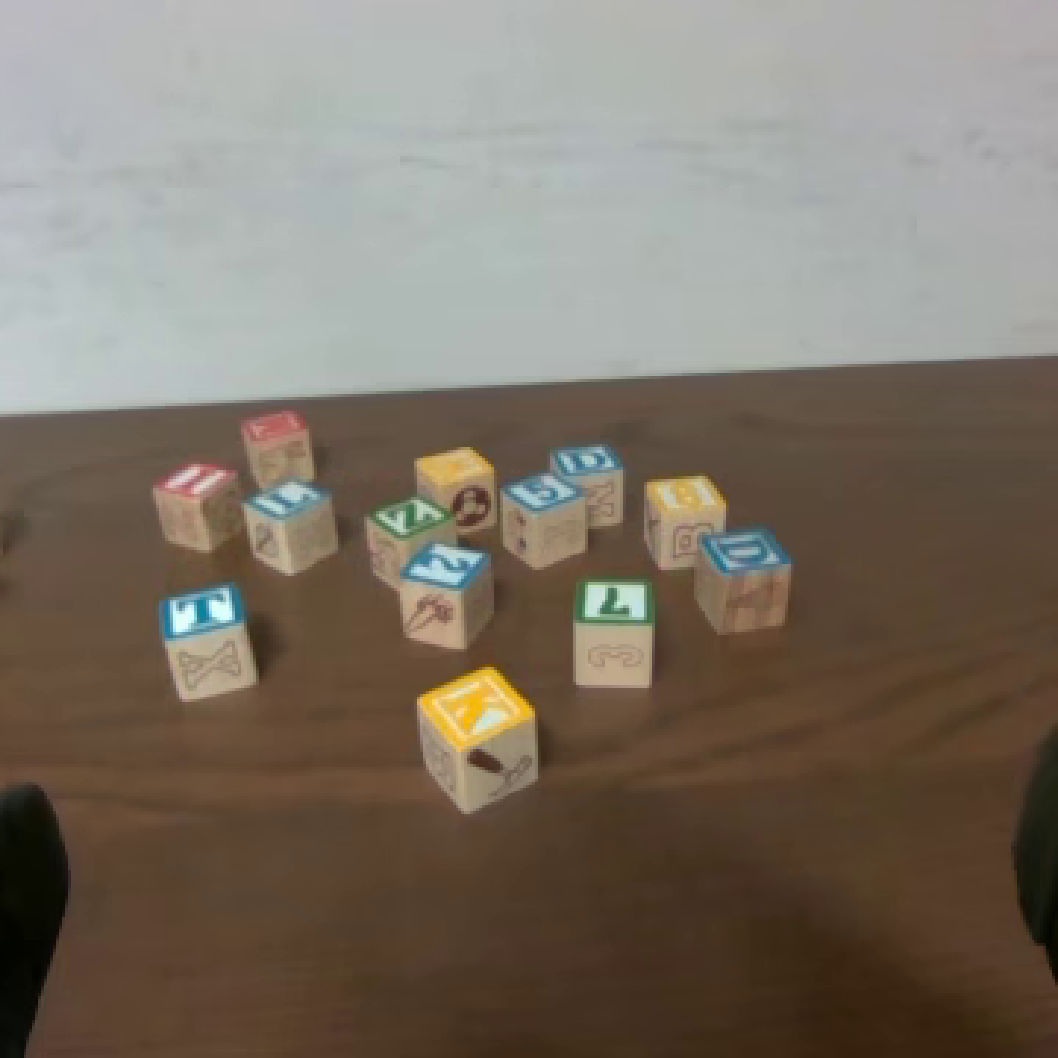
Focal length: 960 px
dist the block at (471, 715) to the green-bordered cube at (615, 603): 8 centimeters.
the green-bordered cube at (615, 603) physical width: 3 centimeters.
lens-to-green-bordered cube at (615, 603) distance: 36 centimeters.
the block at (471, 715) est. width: 4 centimeters.
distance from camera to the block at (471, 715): 31 centimeters.
